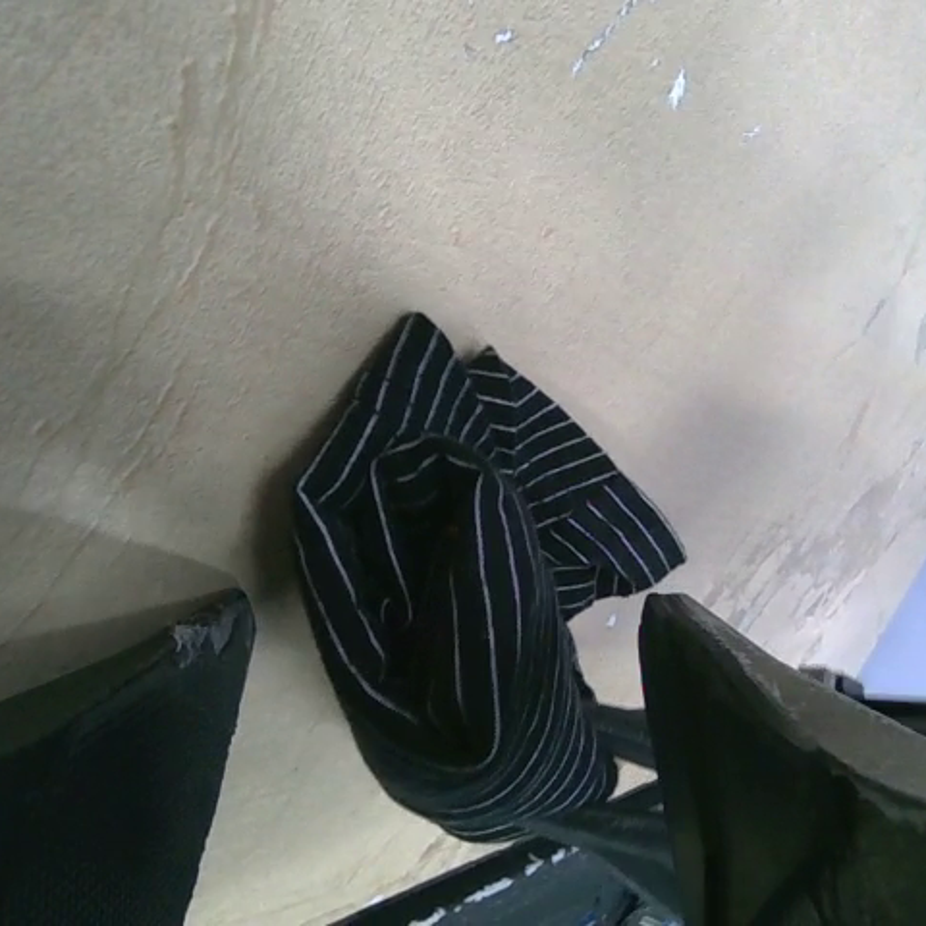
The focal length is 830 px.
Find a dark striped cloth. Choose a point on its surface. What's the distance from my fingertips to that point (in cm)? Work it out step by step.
Where the fingertips would meet: pixel (460, 611), depth ≈ 14.8 cm
Dark striped cloth: pixel (477, 525), depth ≈ 14.5 cm
Forward = object depth - fingertip depth = 14.5 - 14.8 = -0.3 cm
Right of the fingertips ≈ 0.3 cm
Down from the fingertips ≈ -1.5 cm
Distance = √(forward² + right² + down²) = √((-0.3)² + 0.3² + (-1.5)²) = 1.6 cm
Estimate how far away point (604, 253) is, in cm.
17.9
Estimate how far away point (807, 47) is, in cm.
20.0
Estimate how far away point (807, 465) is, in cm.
34.8
